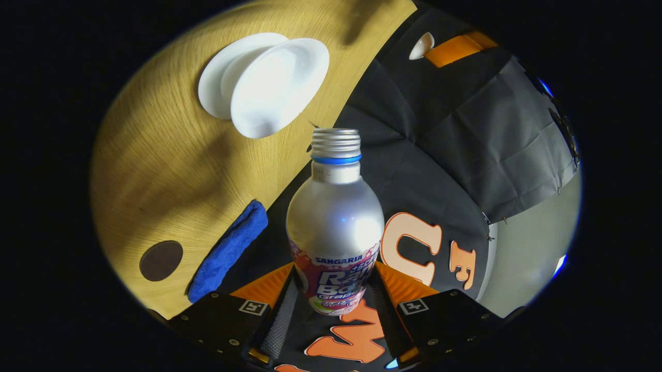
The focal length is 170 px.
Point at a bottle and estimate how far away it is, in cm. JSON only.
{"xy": [334, 222], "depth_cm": 8.4}
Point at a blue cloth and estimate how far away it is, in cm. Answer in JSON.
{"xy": [249, 225], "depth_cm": 36.1}
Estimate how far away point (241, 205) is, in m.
0.321
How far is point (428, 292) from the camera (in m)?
0.078
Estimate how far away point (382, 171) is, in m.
0.691
